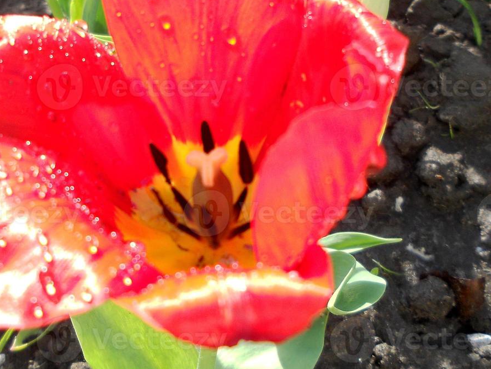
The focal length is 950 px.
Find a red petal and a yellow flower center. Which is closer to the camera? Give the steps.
Red petal: pixel (326, 124), depth ≈ 17.3 cm
Yellow flower center: pixel (196, 206), depth ≈ 23.7 cm
Compare the depths: 17.3 < 23.7
Answer: red petal
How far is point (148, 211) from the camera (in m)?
0.234
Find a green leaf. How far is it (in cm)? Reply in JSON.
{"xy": [130, 344], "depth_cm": 23.4}
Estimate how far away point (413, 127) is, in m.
0.307
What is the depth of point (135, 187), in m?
0.233
